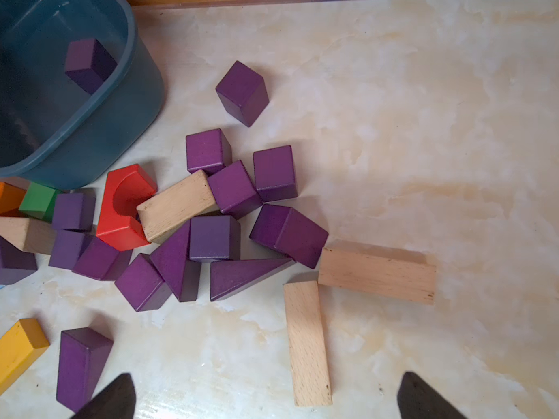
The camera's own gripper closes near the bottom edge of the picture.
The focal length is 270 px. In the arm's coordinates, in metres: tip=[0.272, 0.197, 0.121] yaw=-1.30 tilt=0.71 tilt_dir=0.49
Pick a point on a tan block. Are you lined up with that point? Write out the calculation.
Tan block: at (307, 343)
Where the gripper would land if it went straight down: (290, 348)
Offset right in the image ≈ 0.012 m
Offset up in the image ≈ 0.004 m
Image right, in the arm's axes = (cos(yaw), sin(yaw)) = (cos(-1.30), sin(-1.30)) = (0.267, -0.964)
Image up, in the arm's axes = (-sin(yaw), cos(yaw)) = (0.964, 0.267)
Move = offset right * image right + offset up * image up = 0.012 * (0.267, -0.964) + 0.004 * (0.964, 0.267) = (0.007, -0.011) m
Target = tip + move = (0.272, 0.197) + (0.007, -0.011) = (0.279, 0.186) m
Distance to move = sqrt(0.007^2 + (-0.011)^2) = 0.013 m
Lined up (within 0.02 m)? 0.013 < 0.02, so yes
